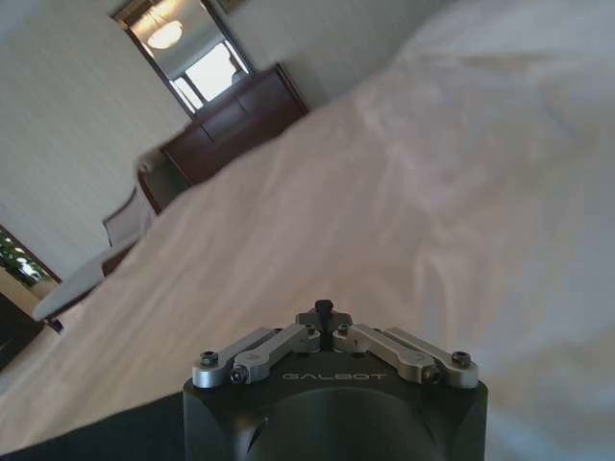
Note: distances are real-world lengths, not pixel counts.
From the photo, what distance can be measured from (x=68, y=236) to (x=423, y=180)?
4315 mm

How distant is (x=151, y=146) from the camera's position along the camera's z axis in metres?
3.499

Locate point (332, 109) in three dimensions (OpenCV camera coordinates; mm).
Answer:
(100, -430, 1295)

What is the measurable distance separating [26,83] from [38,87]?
4.12 inches

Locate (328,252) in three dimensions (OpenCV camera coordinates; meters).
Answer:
(0.031, 0.023, 0.459)

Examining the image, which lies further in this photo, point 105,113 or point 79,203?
point 79,203

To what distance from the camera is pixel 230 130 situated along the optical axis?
2948mm

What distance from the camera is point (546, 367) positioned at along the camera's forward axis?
0.209 m

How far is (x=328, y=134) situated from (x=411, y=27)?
2.680 metres

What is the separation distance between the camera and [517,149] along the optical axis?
1.299ft

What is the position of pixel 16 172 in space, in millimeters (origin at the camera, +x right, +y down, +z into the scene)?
(-2774, -595, 3614)

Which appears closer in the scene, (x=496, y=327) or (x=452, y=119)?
(x=496, y=327)

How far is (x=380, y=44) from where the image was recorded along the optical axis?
311.8 centimetres

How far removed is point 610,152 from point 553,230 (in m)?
0.097

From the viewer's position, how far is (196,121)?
2931 mm

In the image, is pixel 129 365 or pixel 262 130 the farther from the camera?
pixel 262 130

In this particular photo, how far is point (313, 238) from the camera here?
0.504 metres

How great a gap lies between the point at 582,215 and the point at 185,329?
448 millimetres

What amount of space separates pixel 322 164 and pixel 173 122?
3048 millimetres

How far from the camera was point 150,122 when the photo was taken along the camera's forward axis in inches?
134.14

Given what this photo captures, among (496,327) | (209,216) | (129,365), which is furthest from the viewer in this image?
(209,216)

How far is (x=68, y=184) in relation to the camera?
12.037ft

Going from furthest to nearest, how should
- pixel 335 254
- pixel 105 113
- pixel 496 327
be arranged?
pixel 105 113 > pixel 335 254 > pixel 496 327
